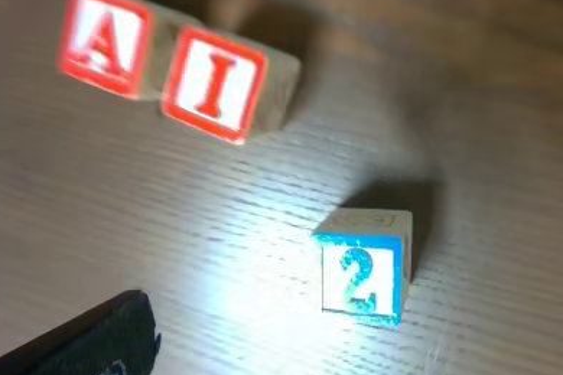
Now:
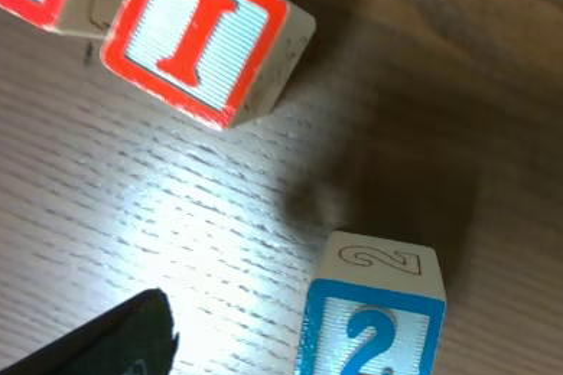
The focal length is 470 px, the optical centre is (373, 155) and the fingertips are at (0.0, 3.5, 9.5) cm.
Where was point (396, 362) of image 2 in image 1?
[376, 288]
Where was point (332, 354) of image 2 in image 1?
[333, 287]
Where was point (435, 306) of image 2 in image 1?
[395, 241]
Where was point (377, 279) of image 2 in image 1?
[356, 231]
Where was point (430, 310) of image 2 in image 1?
[392, 246]
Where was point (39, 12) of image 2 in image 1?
[125, 88]
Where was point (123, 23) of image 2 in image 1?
[171, 86]
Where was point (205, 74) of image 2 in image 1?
[224, 109]
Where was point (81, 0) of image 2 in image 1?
[147, 76]
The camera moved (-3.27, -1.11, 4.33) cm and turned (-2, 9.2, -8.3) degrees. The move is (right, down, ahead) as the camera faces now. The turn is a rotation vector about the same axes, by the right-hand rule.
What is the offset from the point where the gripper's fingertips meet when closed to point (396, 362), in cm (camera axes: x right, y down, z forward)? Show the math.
Match in image 1: (376, 288)
Lens distortion: small
Corrected for the turn = (376, 288) rotated by (2, -9.2, 8.3) degrees = (282, 266)
Parallax in x = 282 - 396 = -114 px
Pixels from centre = 282 - 373 = -91 px
Depth = (focal length · move right - pixels from centre · move ahead) / parallax = (470 · (-3.27) - (-91) · 4.33) / (-114) = (-1536.9 - (-394.03)) / (-114) = -1142.87 / (-114) = 10.0 cm
Right of the camera = (x - centre x) · depth / focal length = (396 - 373) · 10.0 / 470 = 0.5 cm
Down from the camera = (y - centre y) · depth / focal length = (362 - 155) · 10.0 / 470 = 4.4 cm
From the fingertips = (right, down, depth) - fingertips = (0.5, 4.4, 10.0) - (0.0, 3.5, 9.5) = (0.5, 0.9, 0.5) cm
Is that point where the fingertips would close? maybe
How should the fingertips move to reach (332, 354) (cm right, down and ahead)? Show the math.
Match in image 1: (333, 287)
Lens distortion: small
Corrected for the turn = (333, 287) rotated by (2, -9.2, 8.3) degrees = (238, 260)
Parallax in x = 238 - 332 = -94 px
Pixels from centre = 238 - 373 = -135 px
Depth = (focal length · move right - pixels from centre · move ahead) / parallax = (470 · (-3.27) - (-135) · 4.33) / (-94) = (-1536.9 - (-584.55)) / (-94) = -952.35 / (-94) = 10.1 cm
Right of the camera = (x - centre x) · depth / focal length = (332 - 373) · 10.1 / 470 = -0.9 cm
Down from the camera = (y - centre y) · depth / focal length = (354 - 155) · 10.1 / 470 = 4.3 cm
From the fingertips = (right, down, depth) - fingertips = (-0.9, 4.3, 10.1) - (0.0, 3.5, 9.5) = (-0.9, 0.8, 0.6) cm
Is that point where the fingertips would close? maybe
